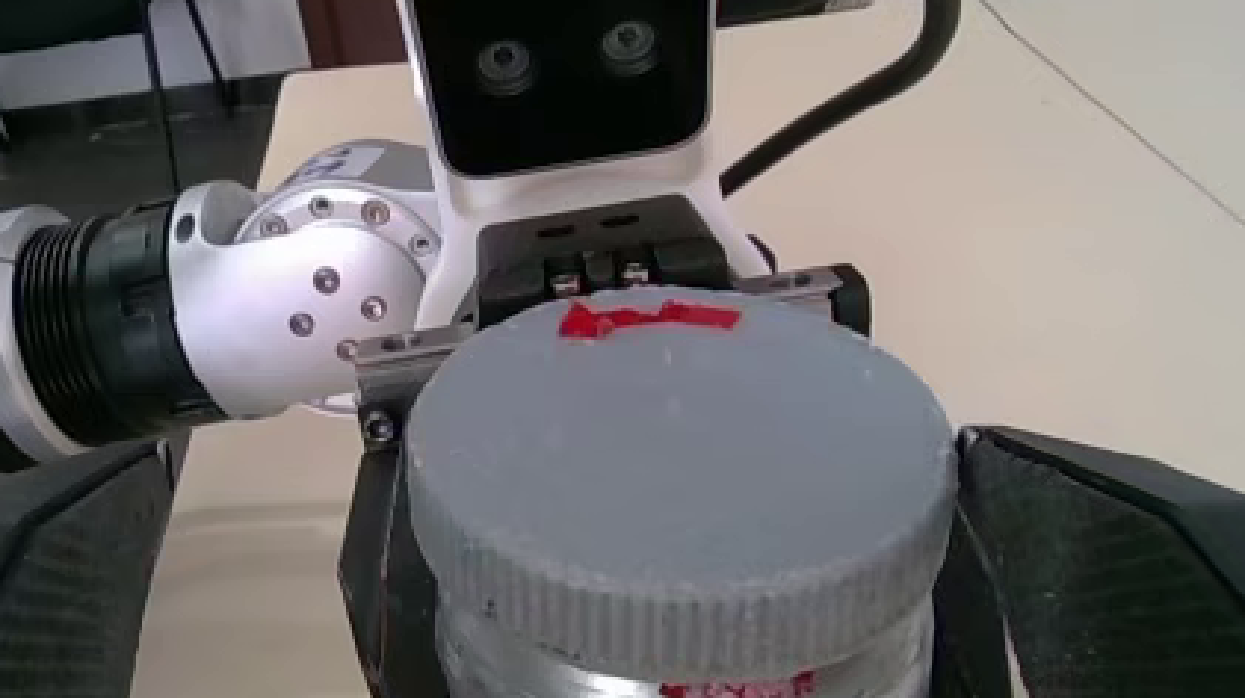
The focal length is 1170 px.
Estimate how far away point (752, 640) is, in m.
0.08
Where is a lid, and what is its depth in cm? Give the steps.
Pixel: (684, 486)
Opposite edges: (412, 485), (953, 485)
Apparent span = 953 - 412 = 541 px
Real span ≈ 4.2 cm
Depth = focal length · real span / apparent span = 1170 · 4.2 / 541 = 9.1 cm
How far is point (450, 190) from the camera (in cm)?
18.1
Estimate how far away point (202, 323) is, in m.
0.25
